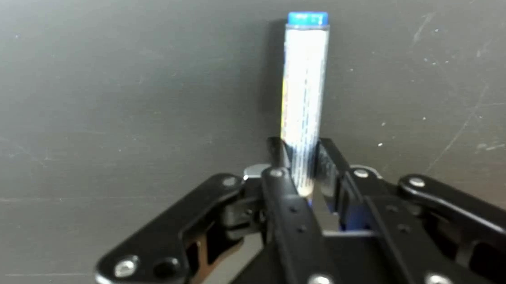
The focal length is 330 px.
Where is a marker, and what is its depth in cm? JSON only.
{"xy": [307, 26], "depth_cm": 13.9}
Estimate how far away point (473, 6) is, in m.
0.17
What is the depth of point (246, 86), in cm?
17.5
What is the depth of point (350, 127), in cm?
19.0
